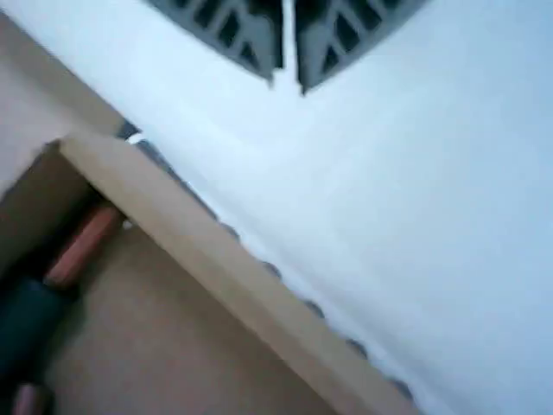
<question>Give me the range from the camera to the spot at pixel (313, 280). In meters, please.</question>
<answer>roughly 0.25 m</answer>
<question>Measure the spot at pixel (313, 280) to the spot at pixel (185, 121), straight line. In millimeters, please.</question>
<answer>roughly 128 mm</answer>
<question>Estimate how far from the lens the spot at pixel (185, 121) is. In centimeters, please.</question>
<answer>roughly 24 cm</answer>
